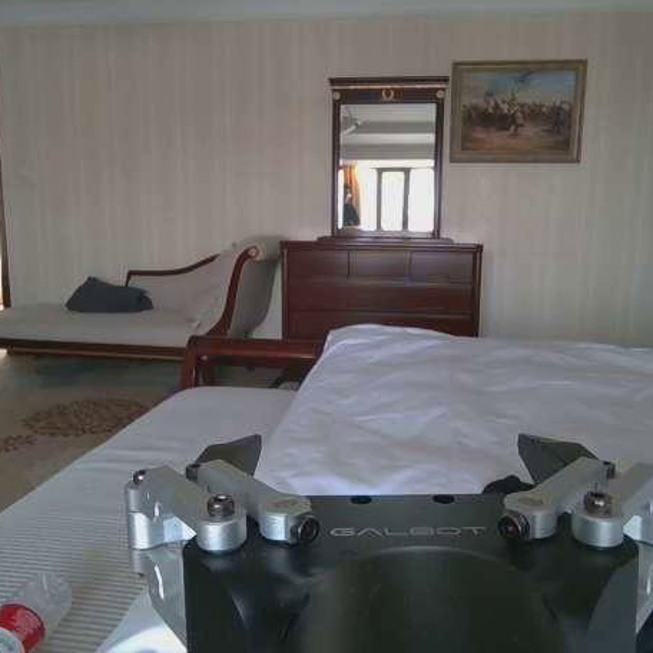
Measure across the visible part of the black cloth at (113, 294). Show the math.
True size ≈ 44.7 cm
Endpoints: (72, 294), (146, 294)
Size in pixels = 146 - 72 = 74 px
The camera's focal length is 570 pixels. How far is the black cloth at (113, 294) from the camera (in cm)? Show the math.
Depth = focal length × true size / size in pixels = 570 × 44.7 / 74 = 344.3 cm
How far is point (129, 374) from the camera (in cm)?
355.7
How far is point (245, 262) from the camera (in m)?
3.049
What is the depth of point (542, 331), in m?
3.644
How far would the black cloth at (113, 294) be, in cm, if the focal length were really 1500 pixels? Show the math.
Depth = focal length × true size / size in pixels = 1500 × 44.7 / 74 = 906.1 cm
